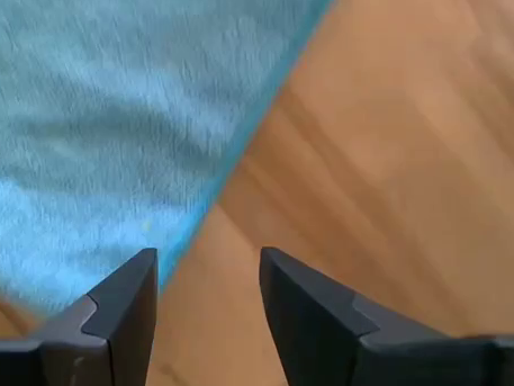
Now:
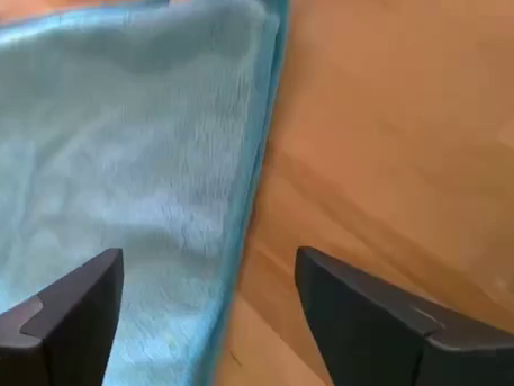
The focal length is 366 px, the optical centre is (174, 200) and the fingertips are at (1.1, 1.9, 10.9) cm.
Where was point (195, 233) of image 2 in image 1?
[201, 130]
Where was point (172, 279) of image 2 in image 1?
[157, 169]
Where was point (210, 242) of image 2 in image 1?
[216, 143]
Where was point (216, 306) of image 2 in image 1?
[203, 207]
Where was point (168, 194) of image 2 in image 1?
[173, 77]
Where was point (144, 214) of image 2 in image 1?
[139, 90]
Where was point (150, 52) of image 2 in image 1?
out of view
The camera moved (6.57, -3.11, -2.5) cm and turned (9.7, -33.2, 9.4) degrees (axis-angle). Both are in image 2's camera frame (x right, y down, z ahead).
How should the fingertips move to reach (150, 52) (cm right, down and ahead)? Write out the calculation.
In image 1: out of view, so can't triangulate
Depth ≈ 17.6 cm
Right of the camera = (x - centre x) · depth / focal length = (150 - 174) · 17.6 / 366 = -1.2 cm
Down from the camera = (y - centre y) · depth / focal length = (52 - 200) · 17.6 / 366 = -7.1 cm
From the fingertips = (right, down, depth) - fingertips = (-1.2, -7.1, 17.6) - (1.1, 1.9, 10.9) = (-2.3, -9.0, 6.7) cm
Would closing now pinch that exact spot? no
